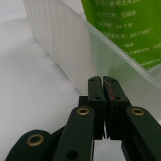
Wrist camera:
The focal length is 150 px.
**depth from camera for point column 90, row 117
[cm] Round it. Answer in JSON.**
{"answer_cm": 6}

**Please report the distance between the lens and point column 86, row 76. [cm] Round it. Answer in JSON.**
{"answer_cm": 13}

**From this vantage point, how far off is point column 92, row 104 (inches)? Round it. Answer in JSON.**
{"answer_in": 3}

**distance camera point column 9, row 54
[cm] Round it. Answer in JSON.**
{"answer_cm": 21}

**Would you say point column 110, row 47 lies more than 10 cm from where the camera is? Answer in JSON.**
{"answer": false}

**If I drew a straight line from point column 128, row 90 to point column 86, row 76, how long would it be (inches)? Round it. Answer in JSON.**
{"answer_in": 2}

